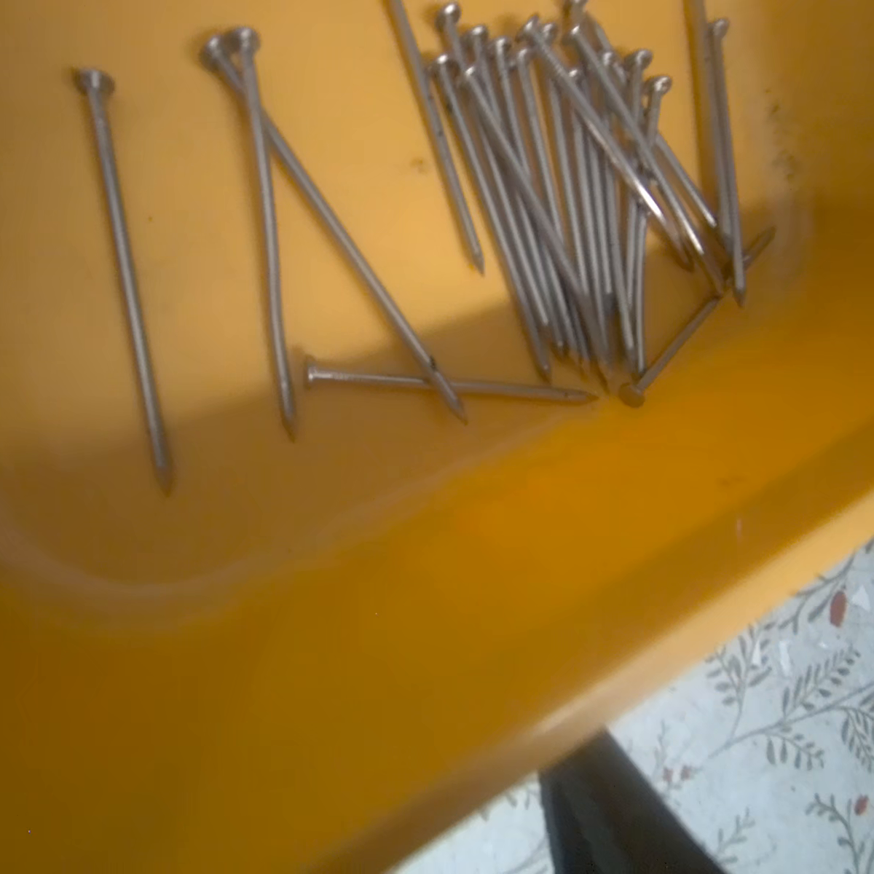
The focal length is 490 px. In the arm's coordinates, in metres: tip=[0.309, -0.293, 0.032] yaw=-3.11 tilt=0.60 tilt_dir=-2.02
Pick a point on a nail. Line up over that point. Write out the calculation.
Nail: pixel (92, 80)
Spot straight below the gripper: (387, 677)
Gap right in the picture ≈ -0.060 m
Gap up in the picture ≈ 0.111 m
Picture right, in the arm's axes = (cos(yaw), sin(yaw)) = (cos(-3.11), sin(-3.11)) = (-1.000, -0.032)
Picture up, in the arm's axes = (-sin(yaw), cos(yaw)) = (0.032, -1.000)
Move = gap right × picture right + gap up × picture up = -0.060 × (-1.000, -0.032) + 0.111 × (0.032, -1.000) = (0.064, -0.109) m
Goal = tip + move = (0.309, -0.293) + (0.064, -0.109) = (0.373, -0.402) m
Distance to move = √(0.064² + (-0.109)²) = 0.126 m
Lined up to begin with (within 0.02 m)? 0.126 ≥ 0.02, so no
